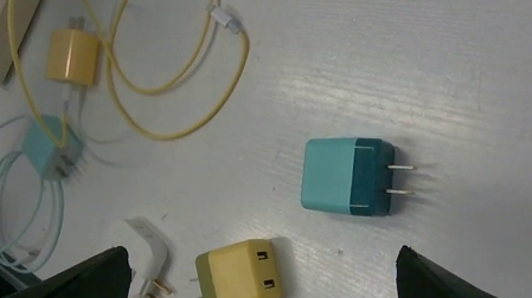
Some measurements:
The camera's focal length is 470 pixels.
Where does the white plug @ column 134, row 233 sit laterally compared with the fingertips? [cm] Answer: Roughly 10.2cm to the left.
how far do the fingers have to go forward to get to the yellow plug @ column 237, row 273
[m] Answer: 0.066m in the pointing direction.
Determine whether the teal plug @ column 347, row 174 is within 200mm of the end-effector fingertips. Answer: Yes.
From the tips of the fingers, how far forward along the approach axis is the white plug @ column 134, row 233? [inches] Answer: About 4.8in.
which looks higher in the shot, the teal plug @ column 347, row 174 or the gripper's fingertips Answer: The teal plug @ column 347, row 174 is higher in the shot.
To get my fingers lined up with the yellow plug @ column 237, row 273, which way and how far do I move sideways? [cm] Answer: Roughly 1.9cm to the left.
